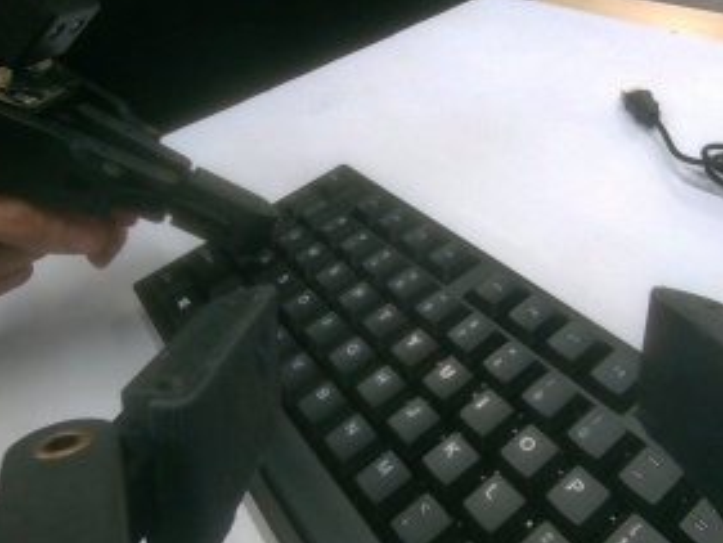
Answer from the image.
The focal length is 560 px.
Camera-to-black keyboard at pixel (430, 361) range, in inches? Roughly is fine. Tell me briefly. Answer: 8 in from the camera.
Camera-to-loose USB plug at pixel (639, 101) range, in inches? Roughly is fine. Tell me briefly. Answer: 13 in from the camera.
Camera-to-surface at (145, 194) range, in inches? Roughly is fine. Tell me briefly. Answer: 9 in from the camera.
